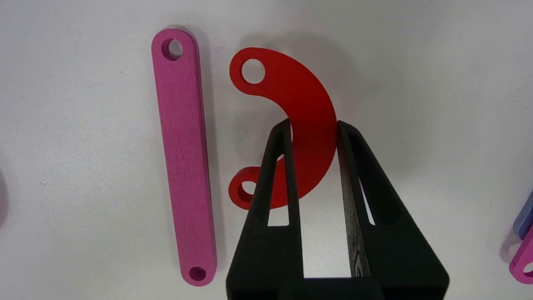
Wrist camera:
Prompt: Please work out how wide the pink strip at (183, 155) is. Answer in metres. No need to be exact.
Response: 0.02m

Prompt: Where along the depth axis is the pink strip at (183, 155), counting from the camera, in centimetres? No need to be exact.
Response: 14cm

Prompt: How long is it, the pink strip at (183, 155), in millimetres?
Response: 128mm

